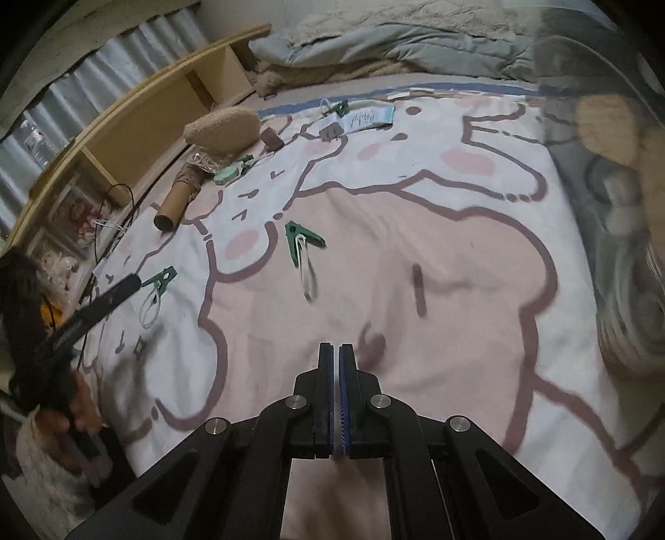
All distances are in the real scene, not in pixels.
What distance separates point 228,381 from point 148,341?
142 mm

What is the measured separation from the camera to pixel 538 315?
0.127m

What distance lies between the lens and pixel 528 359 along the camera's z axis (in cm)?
11.6

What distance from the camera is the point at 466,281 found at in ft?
0.519

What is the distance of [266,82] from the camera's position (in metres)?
0.642

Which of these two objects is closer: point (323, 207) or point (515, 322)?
point (515, 322)

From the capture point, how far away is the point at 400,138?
0.277m

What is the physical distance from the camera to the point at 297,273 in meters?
0.213

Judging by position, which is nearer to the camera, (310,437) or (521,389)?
(310,437)

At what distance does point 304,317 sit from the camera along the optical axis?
18.6 centimetres

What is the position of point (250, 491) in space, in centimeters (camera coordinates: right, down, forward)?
(-2.0, 4.8, 4.3)

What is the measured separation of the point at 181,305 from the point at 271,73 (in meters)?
0.813

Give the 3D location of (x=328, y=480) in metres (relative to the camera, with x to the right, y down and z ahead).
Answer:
(-0.004, 0.111, 0.116)

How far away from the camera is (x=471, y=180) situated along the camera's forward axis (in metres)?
0.206

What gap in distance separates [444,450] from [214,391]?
174 millimetres

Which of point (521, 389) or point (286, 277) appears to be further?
point (286, 277)

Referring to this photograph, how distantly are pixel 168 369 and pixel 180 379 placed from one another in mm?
25

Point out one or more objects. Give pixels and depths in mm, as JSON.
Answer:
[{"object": "pink cartoon bedsheet", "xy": [416, 249], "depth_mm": 184}]
